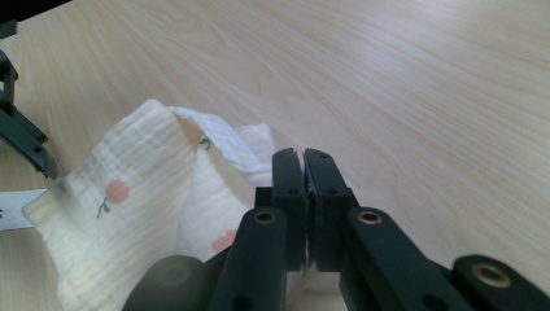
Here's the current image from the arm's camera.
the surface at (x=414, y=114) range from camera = 0.196 m
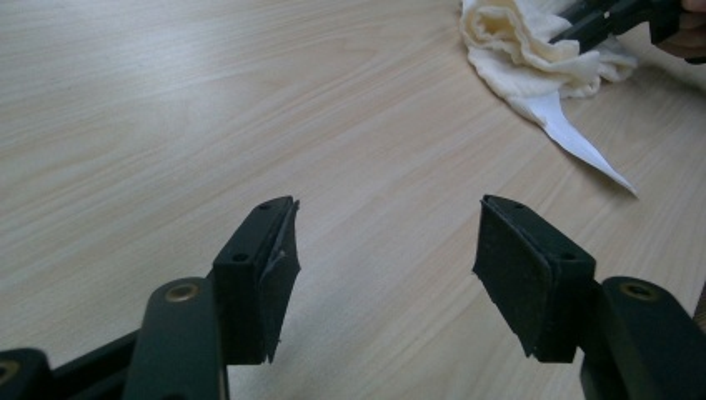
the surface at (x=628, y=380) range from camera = 0.053 m
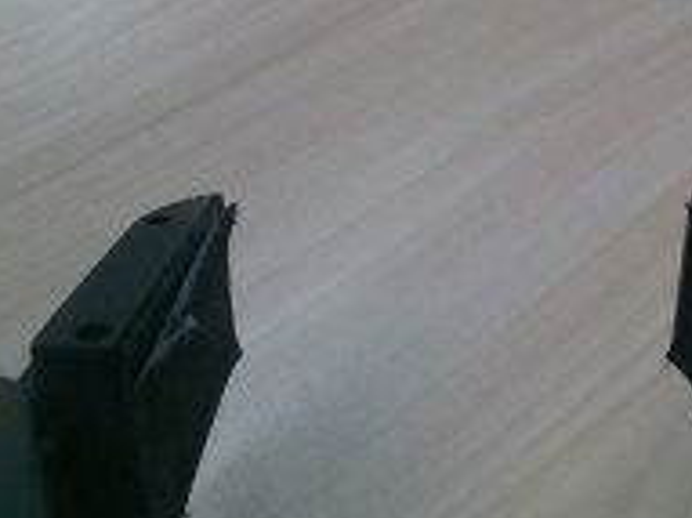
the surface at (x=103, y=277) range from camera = 0.081 m
